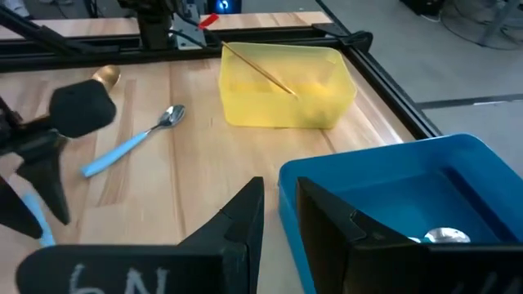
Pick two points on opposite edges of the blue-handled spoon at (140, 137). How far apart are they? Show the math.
Real span ≈ 15.2 cm
Edges: (86, 176), (184, 107)
Span in pixels = sqrt((184 - 86)^2 + (176 - 107)^2) = 120 px
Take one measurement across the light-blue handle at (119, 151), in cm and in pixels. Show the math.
Real span ≈ 8.9 cm
Edges: (83, 174), (147, 134)
Span in pixels = sqrt((147 - 83)^2 + (174 - 134)^2) = 75 px
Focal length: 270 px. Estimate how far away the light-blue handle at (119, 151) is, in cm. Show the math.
Distance from the camera = focal length * real span / span in pixels = 270 * 8.9 / 75 = 32.0 cm
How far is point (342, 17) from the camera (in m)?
2.714
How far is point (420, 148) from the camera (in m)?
0.310
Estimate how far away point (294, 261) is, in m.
0.268
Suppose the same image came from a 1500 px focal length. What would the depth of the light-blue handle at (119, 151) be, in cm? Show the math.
Distance from the camera = focal length * real span / span in pixels = 1500 * 8.9 / 75 = 178.0 cm
